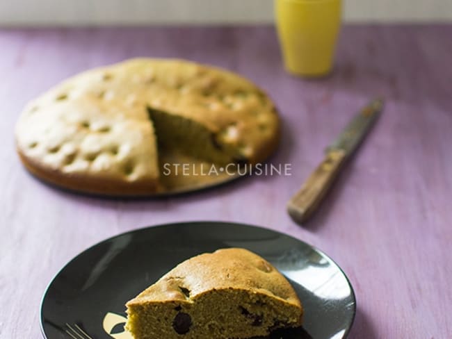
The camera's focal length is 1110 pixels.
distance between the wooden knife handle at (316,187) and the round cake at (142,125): 163 mm.
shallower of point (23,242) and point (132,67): Point (23,242).
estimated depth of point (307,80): 1139 mm.
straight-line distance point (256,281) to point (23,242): 211 mm.
